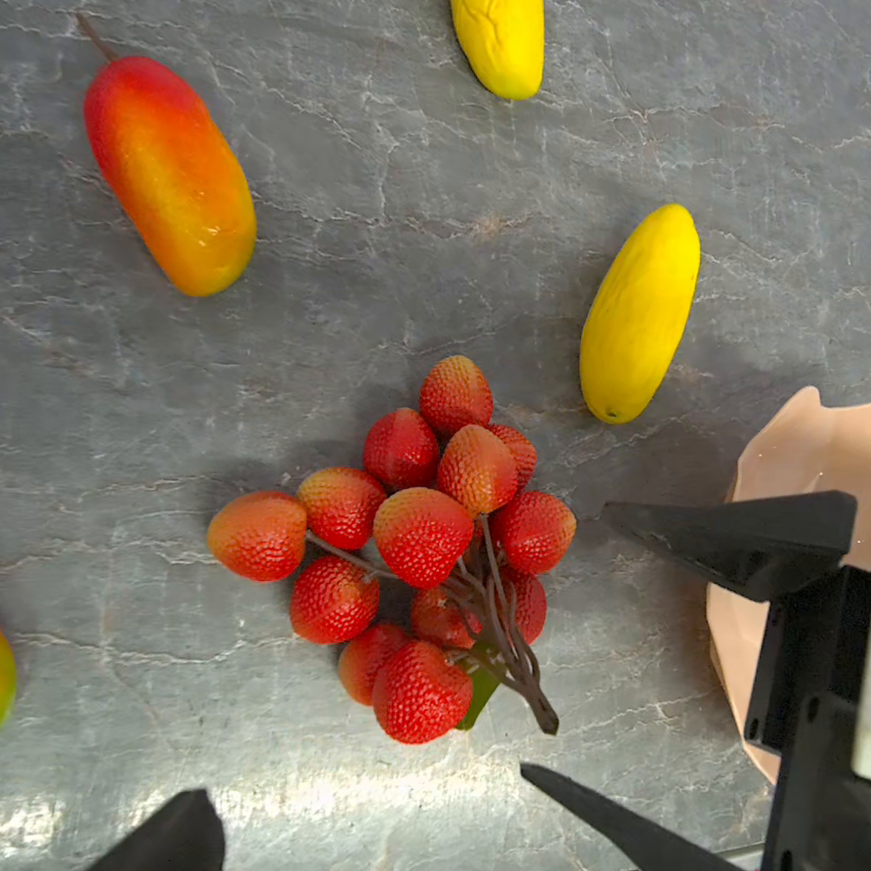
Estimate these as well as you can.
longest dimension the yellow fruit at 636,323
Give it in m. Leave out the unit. 0.126
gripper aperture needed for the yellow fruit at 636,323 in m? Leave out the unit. 0.052
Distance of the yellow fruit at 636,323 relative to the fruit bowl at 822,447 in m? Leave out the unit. 0.183
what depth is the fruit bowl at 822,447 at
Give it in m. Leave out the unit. 0.421
